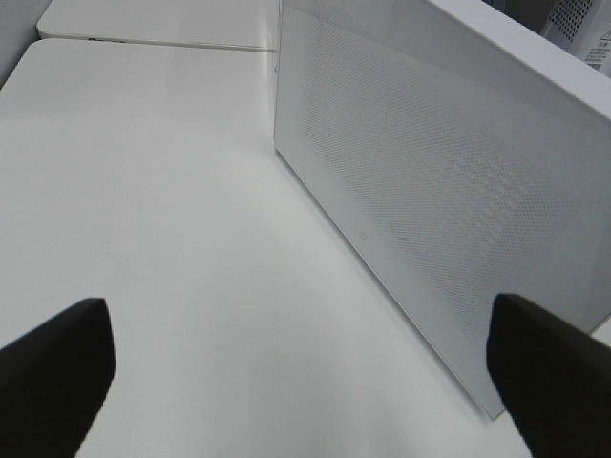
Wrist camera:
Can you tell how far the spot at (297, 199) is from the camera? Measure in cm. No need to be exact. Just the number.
49

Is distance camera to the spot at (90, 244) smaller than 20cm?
no

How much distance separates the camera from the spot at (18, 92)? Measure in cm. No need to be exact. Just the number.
58

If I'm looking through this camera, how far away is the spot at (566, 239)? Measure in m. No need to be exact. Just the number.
0.24

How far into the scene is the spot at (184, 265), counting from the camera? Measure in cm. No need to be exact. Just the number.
43

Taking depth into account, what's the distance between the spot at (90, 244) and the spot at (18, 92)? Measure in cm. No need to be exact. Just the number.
27

